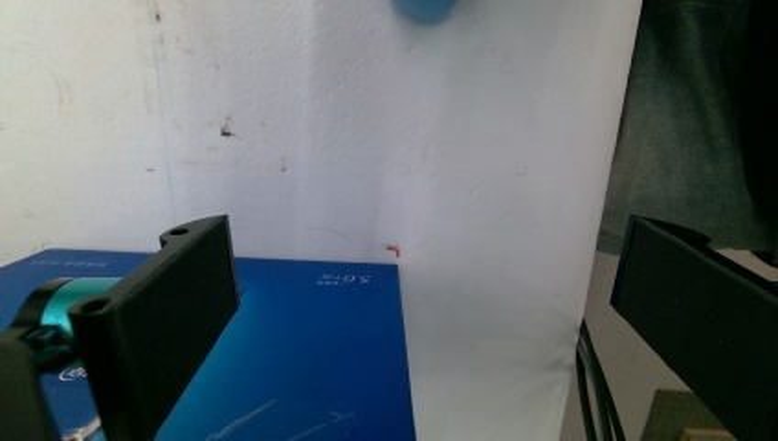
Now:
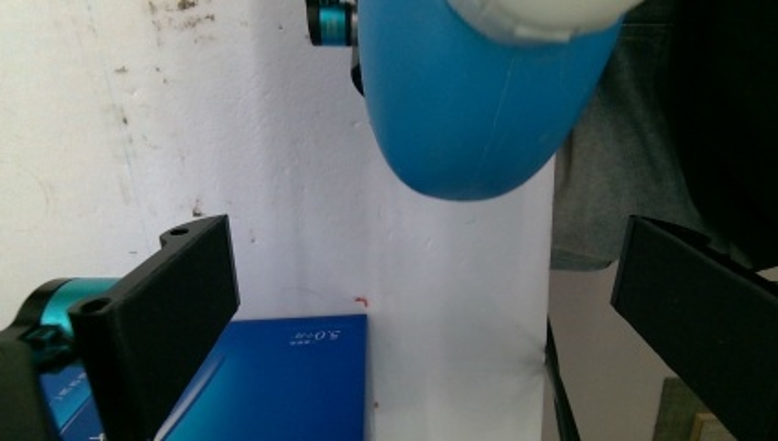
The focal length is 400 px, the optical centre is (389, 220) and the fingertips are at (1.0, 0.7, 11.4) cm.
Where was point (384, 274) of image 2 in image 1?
[422, 222]
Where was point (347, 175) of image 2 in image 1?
[396, 106]
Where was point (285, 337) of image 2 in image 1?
[311, 276]
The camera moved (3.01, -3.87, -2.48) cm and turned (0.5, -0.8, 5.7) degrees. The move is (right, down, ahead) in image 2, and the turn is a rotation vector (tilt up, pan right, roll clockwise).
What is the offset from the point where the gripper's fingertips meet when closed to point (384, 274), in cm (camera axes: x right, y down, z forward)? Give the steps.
Match in image 1: (422, 222)
Lens distortion: small
With the camera's turn undone = (422, 222) rotated by (-0.5, 0.8, -5.7) degrees = (428, 222)
Disparity in y = 222 - 274 = -52 px
Pixels from centre = 222 - 220 = 2 px
Depth = (focal length * move down - pixels from centre * move ahead) / disparity = (400 * (-3.87) - 2 * (-2.48)) / (-52) = (-1548 - (-4.96)) / (-52) = -1543.04 / (-52) = 29.7 cm
Right of the camera = (x - centre x) * depth / focal length = (384 - 389) * 29.7 / 400 = -0.4 cm
Down from the camera = (y - centre y) * depth / focal length = (274 - 220) * 29.7 / 400 = 4.0 cm
Offset = (right, down, depth) - fingertips = (-0.4, 4.0, 29.7) - (1.0, 0.7, 11.4) = (-1.4, 3.3, 18.3) cm
Between the fingers? no
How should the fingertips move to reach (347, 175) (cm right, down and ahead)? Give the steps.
Match in image 1: (396, 106)
Lens distortion: small
With the camera's turn undone = (396, 106) rotated by (-0.5, 0.8, -5.7) degrees = (390, 109)
Disparity in y = 109 - 175 = -66 px
Pixels from centre = 109 - 220 = -111 px
Depth = (focal length * move down - pixels from centre * move ahead) / disparity = (400 * (-3.87) - (-111) * (-2.48)) / (-66) = (-1548 - 275.28) / (-66) = -1823.28 / (-66) = 27.6 cm
Right of the camera = (x - centre x) * depth / focal length = (347 - 389) * 27.6 / 400 = -2.9 cm
Down from the camera = (y - centre y) * depth / focal length = (175 - 220) * 27.6 / 400 = -3.1 cm
Offset = (right, down, depth) - fingertips = (-2.9, -3.1, 27.6) - (1.0, 0.7, 11.4) = (-3.9, -3.8, 16.2) cm
Between the fingers? no
